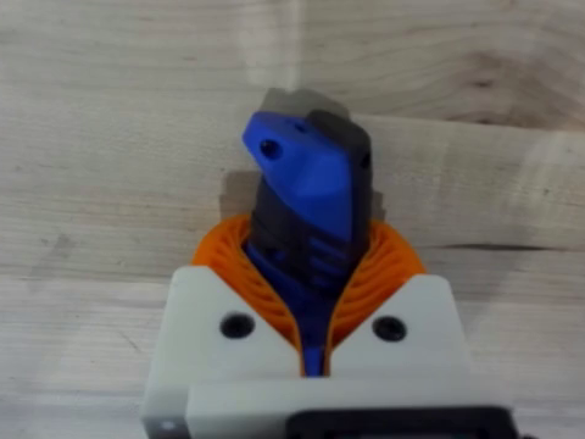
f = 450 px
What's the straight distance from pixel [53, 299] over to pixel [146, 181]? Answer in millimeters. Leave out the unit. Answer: 88
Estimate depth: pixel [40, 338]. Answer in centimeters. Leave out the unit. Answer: 24.0
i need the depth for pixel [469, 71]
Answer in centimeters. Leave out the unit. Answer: 16.9
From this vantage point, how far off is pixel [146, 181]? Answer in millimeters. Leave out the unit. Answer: 192
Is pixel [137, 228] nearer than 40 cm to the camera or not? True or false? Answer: true
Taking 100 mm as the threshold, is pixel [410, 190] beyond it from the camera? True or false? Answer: true
